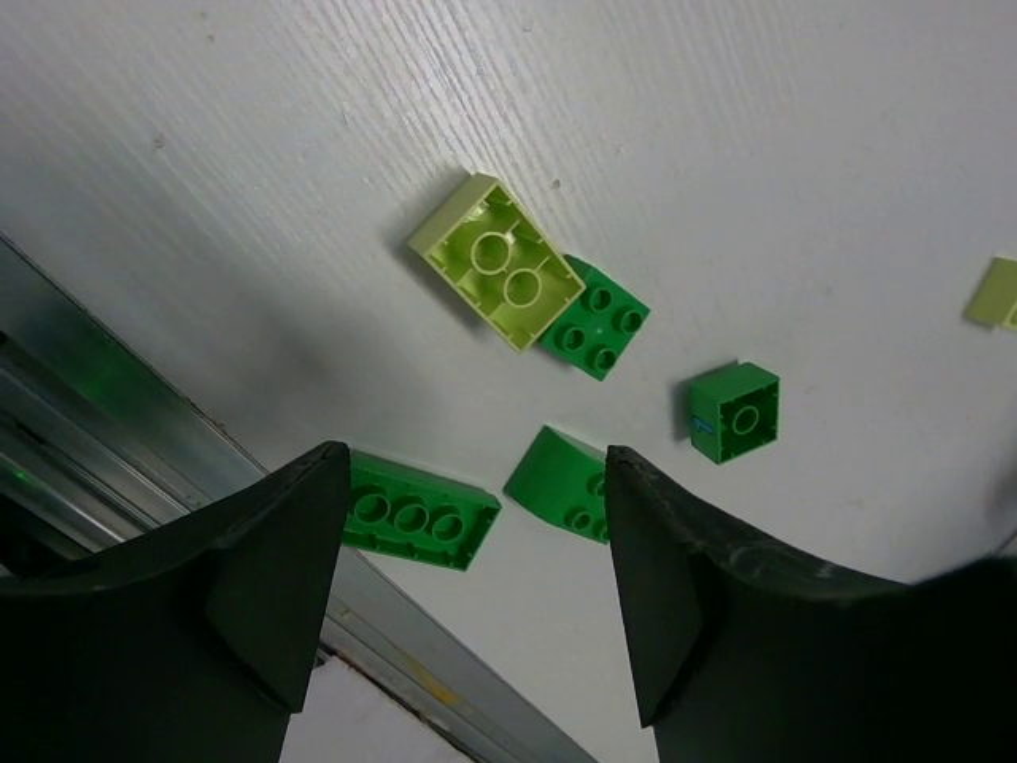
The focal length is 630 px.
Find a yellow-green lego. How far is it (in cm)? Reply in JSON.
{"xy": [482, 242], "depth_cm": 19.1}
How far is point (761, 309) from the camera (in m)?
0.265
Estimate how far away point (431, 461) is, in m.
0.235
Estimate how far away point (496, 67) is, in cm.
18.8
